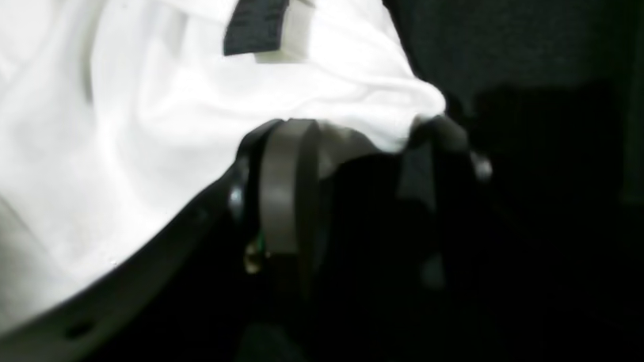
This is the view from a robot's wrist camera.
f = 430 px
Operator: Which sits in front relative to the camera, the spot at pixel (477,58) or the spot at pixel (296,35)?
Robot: the spot at pixel (296,35)
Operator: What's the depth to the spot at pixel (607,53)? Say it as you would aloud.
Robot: twelve centimetres
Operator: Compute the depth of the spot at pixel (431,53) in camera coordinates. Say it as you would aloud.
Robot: fourteen centimetres
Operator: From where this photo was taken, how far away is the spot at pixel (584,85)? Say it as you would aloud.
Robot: twelve centimetres
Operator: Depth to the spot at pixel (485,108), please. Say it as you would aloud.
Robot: thirteen centimetres
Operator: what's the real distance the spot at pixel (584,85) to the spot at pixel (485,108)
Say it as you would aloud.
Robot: three centimetres
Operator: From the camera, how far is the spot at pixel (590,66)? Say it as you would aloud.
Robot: twelve centimetres
